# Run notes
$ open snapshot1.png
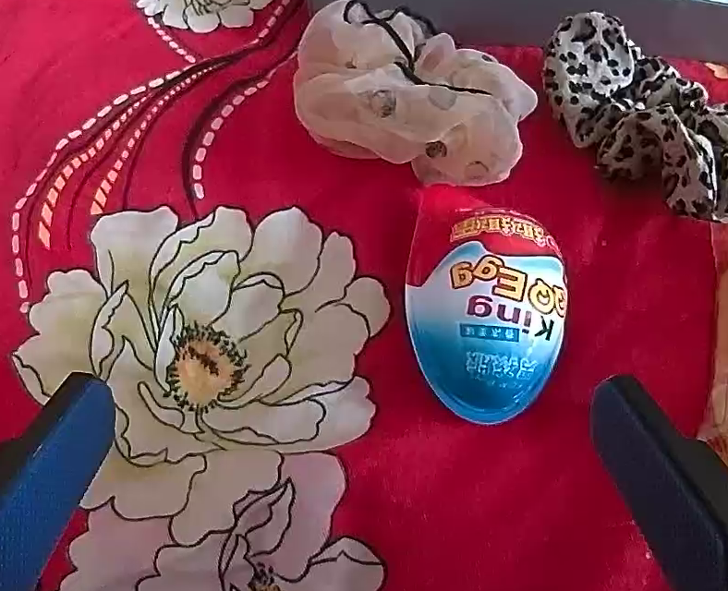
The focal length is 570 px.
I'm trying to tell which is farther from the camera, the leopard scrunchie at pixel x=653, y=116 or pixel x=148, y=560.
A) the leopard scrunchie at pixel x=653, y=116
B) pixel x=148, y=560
A

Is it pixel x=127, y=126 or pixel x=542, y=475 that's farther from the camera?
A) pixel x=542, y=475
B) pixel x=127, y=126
B

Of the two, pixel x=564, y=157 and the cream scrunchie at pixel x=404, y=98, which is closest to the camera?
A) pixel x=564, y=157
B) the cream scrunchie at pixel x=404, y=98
B

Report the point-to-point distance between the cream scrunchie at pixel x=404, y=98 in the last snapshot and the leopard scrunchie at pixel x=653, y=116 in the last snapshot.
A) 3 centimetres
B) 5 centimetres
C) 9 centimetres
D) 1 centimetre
C

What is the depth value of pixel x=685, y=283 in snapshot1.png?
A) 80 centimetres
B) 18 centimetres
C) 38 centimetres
B

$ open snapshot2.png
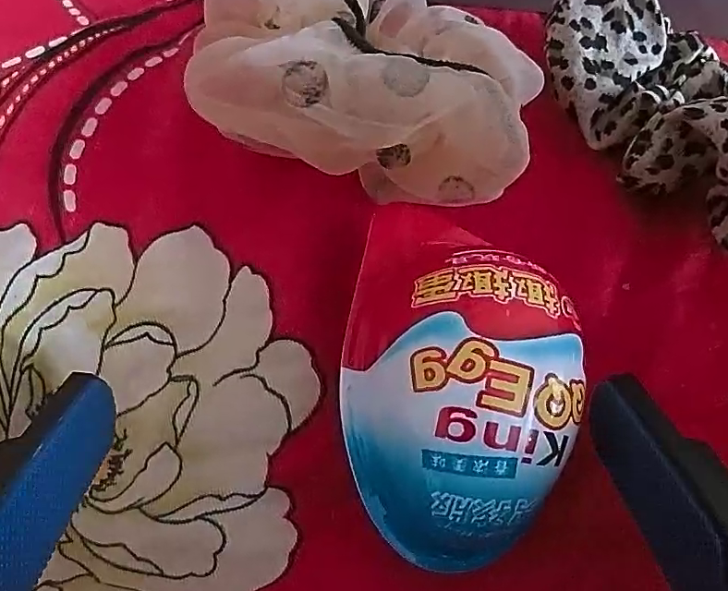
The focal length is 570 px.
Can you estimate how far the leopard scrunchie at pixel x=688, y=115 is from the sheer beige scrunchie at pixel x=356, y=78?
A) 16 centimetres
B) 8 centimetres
B

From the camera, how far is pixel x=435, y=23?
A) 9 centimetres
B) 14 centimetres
B

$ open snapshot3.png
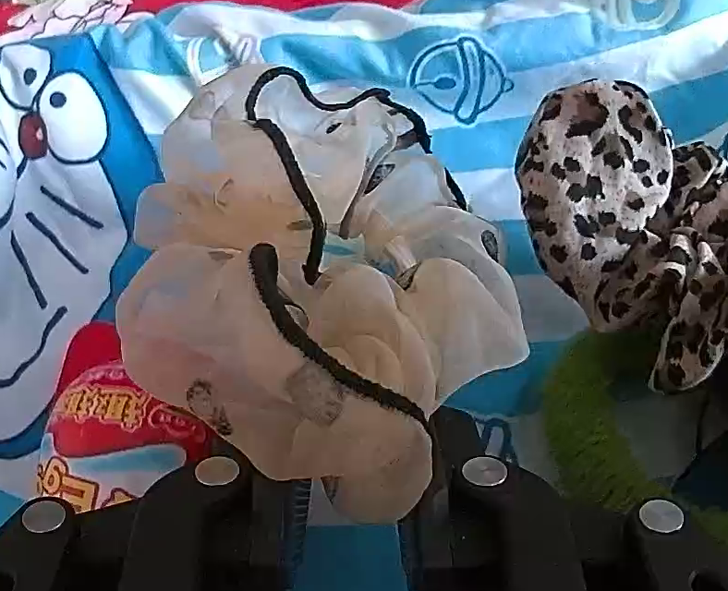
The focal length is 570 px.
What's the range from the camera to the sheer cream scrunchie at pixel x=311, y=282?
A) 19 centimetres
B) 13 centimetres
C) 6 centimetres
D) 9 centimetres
D

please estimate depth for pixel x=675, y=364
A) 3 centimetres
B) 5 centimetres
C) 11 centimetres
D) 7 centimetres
C

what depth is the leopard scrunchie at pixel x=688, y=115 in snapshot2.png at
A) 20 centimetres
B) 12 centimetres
B

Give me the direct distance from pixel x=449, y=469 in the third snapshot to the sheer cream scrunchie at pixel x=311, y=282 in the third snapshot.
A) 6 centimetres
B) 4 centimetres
B

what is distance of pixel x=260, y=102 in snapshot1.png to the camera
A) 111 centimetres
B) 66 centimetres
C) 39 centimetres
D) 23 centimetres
D

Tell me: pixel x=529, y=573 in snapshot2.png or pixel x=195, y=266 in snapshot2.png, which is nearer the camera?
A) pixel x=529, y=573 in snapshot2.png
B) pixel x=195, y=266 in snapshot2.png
A

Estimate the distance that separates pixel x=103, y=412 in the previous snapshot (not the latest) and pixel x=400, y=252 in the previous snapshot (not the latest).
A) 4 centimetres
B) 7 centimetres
B

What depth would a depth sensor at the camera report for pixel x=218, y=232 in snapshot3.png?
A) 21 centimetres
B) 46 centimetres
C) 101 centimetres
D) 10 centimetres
D

